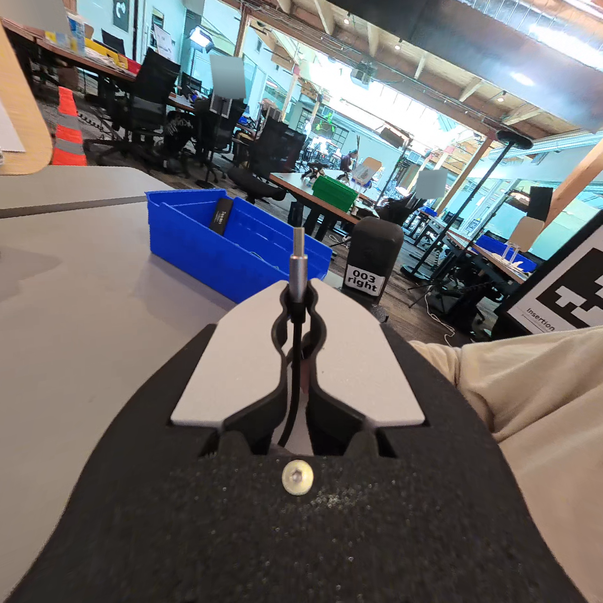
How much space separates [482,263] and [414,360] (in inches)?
115.30

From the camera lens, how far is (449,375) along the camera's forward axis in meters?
0.418

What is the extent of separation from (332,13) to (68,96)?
19.858ft

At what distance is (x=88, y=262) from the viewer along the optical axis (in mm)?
367

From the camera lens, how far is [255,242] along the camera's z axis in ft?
1.892

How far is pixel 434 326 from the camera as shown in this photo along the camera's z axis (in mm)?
2699

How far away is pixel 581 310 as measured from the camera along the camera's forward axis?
0.563 meters

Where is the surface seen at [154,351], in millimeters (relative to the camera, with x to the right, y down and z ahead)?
(-173, 59, 298)

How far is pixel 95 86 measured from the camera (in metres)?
3.995

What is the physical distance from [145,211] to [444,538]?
673 millimetres

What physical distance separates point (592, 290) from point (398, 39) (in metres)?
6.367

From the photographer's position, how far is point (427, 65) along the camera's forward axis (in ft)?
16.403

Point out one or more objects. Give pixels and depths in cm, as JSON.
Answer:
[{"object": "blue bin", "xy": [228, 258], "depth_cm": 38.6}, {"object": "silver plug", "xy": [299, 261], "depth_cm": 11.1}]

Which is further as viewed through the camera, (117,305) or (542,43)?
(542,43)

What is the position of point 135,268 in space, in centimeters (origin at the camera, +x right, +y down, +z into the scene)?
(-26.0, -5.1, 39.7)

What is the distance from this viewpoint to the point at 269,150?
8.565ft

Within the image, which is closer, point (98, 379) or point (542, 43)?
point (98, 379)

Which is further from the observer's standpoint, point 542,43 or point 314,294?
point 542,43
